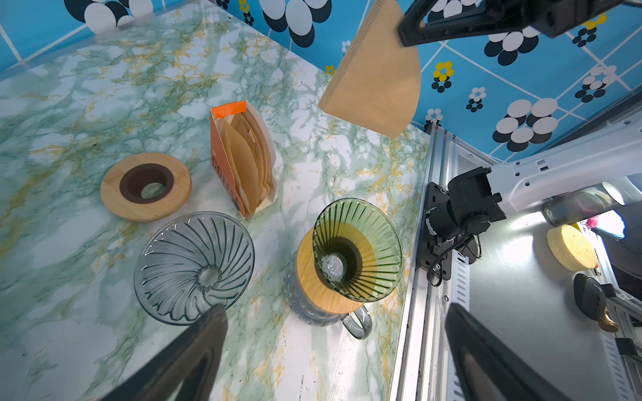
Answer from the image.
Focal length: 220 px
1. Write the position of the tan paper coffee filter relative to the camera as x, y, z, in cm, using the axes x right, y down, z forward.
(3.7, -8.3, 18.9)
2. To reach the dripper, what x, y, z offset in cm should be added to the fingertip position? Axes are the camera's: x right, y down, z forward.
(2.9, 2.1, 17.4)
